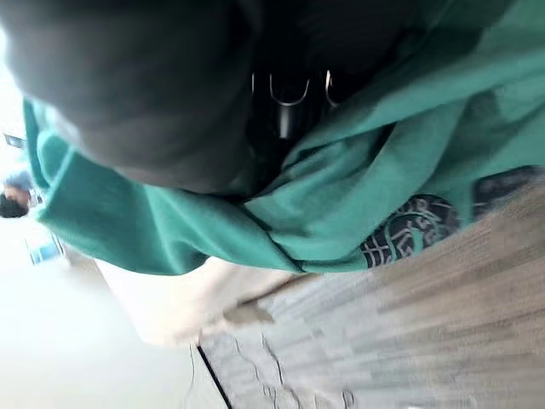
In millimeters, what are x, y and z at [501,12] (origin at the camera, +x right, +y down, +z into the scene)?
(76, -65, 79)

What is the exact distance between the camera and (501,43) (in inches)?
3.20

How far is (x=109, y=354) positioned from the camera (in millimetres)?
1688

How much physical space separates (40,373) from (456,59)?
6.984 feet

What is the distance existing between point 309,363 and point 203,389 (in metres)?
1.051

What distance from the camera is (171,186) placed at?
0.243 ft

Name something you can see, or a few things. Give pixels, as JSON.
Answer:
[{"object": "green folds", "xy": [358, 188]}]

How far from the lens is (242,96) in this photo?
0.208ft

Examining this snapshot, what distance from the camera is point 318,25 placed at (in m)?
0.066

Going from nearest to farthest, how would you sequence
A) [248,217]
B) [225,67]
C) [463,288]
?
[225,67]
[248,217]
[463,288]

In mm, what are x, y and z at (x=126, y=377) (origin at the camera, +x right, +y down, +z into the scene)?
(-909, 1068, 1668)

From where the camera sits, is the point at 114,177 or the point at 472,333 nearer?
the point at 114,177

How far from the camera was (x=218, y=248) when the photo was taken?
0.261 feet

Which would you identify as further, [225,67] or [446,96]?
[446,96]

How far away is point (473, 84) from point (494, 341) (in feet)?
2.759

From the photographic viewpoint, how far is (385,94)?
8.3 cm

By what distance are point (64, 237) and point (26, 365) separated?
6.626 ft

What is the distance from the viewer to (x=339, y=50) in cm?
7.1
